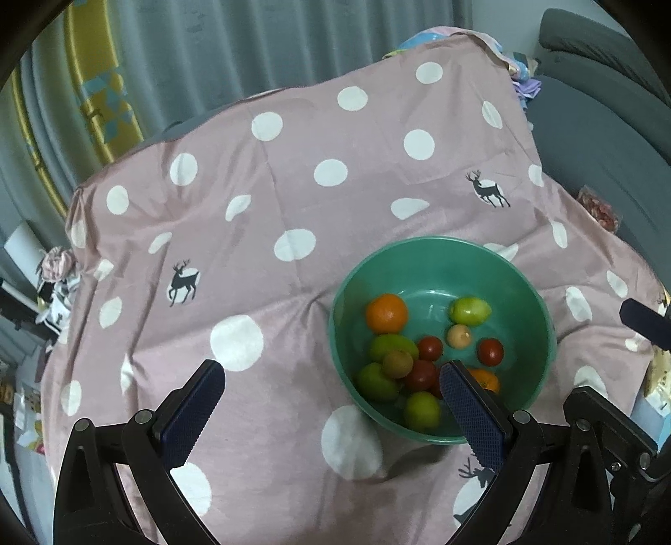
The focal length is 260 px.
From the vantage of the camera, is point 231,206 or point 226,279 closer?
point 226,279

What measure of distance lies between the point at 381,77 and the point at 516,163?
1.184ft

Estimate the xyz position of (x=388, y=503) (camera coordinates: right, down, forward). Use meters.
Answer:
(0.043, 0.169, 0.145)

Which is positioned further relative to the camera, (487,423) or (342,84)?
(342,84)

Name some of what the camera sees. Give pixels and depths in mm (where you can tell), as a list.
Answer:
- green bowl [420,247]: 267 mm
- grey sofa [608,126]
- pink polka-dot cloth [273,189]: 481 mm

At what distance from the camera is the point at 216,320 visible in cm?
29.2

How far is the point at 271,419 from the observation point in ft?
0.778

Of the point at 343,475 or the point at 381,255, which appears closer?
the point at 343,475

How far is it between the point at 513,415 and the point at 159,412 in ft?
0.386

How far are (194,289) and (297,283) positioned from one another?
0.171 meters

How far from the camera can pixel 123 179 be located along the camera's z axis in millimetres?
408

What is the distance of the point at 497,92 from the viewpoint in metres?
0.365

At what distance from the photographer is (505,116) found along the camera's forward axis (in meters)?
0.386

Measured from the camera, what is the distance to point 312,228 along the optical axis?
1.357 ft

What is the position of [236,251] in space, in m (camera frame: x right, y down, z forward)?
(-0.162, -0.058, 0.406)

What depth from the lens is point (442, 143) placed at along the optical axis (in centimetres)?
45.3

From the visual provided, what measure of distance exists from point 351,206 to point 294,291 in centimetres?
19.7

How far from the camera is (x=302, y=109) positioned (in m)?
0.469
